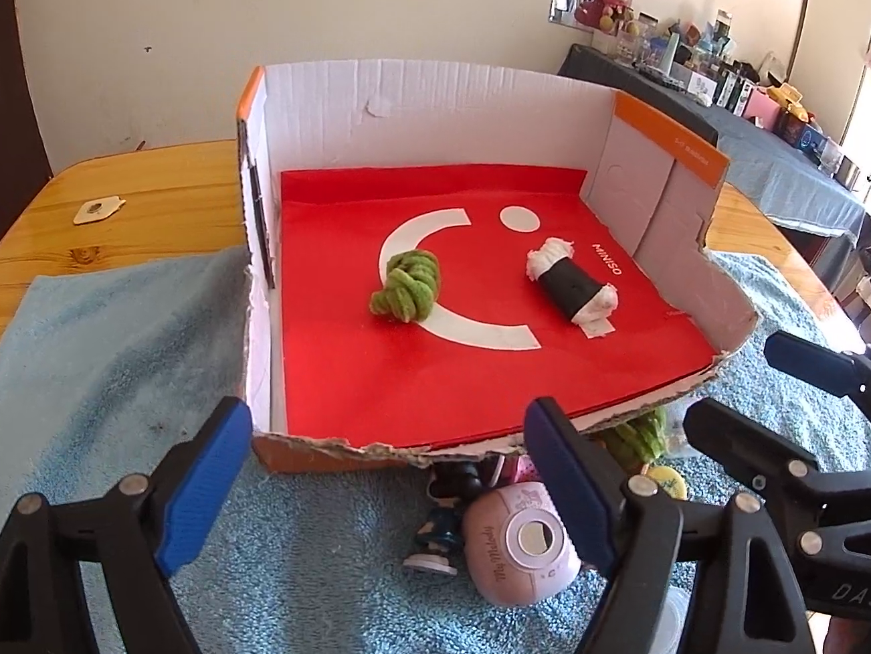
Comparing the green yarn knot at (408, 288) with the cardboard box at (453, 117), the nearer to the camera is the green yarn knot.
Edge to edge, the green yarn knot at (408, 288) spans 2.9 centimetres.
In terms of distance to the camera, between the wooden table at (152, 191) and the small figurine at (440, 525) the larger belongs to the wooden table.
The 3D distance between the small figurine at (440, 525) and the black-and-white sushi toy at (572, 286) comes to 15.8 centimetres.
